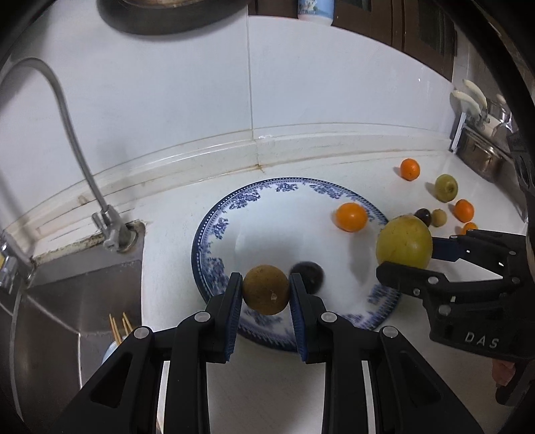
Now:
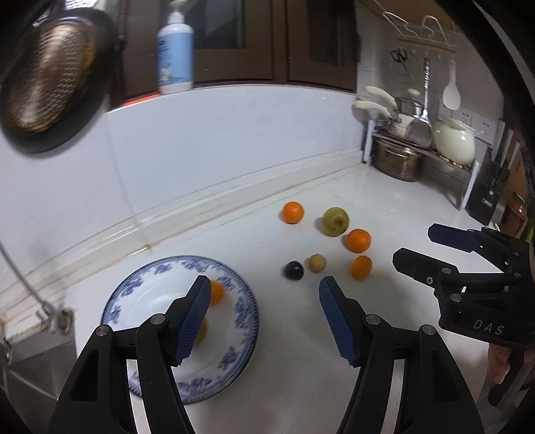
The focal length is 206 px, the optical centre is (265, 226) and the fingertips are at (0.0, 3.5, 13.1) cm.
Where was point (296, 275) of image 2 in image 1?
[426, 222]
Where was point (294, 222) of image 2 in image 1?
[410, 179]
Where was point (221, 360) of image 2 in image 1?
[371, 293]
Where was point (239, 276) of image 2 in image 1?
[378, 209]
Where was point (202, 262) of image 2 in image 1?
[334, 189]
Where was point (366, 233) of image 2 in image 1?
[471, 206]
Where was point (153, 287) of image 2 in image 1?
[273, 206]
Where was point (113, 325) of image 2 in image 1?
[215, 241]
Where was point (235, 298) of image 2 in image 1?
[376, 229]
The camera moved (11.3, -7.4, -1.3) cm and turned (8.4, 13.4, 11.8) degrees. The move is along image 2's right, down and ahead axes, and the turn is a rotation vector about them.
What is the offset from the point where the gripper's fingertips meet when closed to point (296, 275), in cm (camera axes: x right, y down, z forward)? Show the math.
Same point in image 1: (426, 222)
Lens distortion: too large to triangulate
Estimated depth ≈ 26.8 cm
Right of the camera ≈ 4.2 cm
Down from the camera ≈ 6.5 cm
From the fingertips = (right, down, depth) - fingertips = (4.2, 6.5, 26.8) - (0.0, 3.5, 13.1) = (4.2, 3.0, 13.7) cm
Would closing now pinch that exact spot? no
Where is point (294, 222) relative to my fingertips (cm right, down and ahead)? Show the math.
Same point in image 1: (410, 179)
Lens distortion: too large to triangulate
Estimated depth ≈ 37.5 cm
Right of the camera = (x - centre x) * depth / focal length = (294 - 265) * 37.5 / 206 = 5.3 cm
Down from the camera = (y - centre y) * depth / focal length = (222 - 226) * 37.5 / 206 = -0.7 cm
From the fingertips = (right, down, depth) - fingertips = (5.3, -0.7, 37.5) - (0.0, 3.5, 13.1) = (5.3, -4.2, 24.4) cm
Would closing now pinch that exact spot? no
